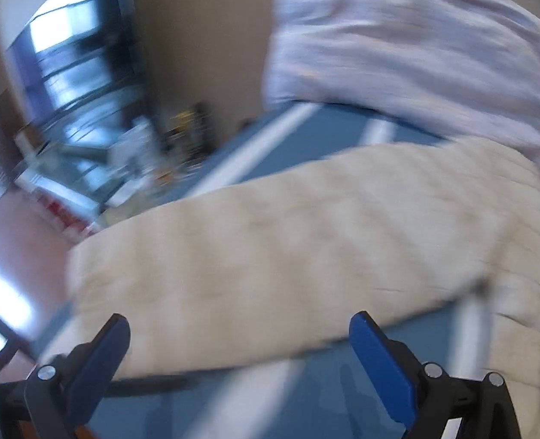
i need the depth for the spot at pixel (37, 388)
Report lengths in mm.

Looks like 41 millimeters.

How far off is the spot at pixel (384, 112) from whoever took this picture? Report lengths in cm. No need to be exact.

38 centimeters.

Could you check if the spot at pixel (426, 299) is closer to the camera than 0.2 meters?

Yes

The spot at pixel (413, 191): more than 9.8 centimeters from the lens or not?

Yes

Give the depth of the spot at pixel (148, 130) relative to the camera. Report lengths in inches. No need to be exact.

26 inches.

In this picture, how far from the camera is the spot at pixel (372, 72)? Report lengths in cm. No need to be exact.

Somewhere near 36 centimeters.

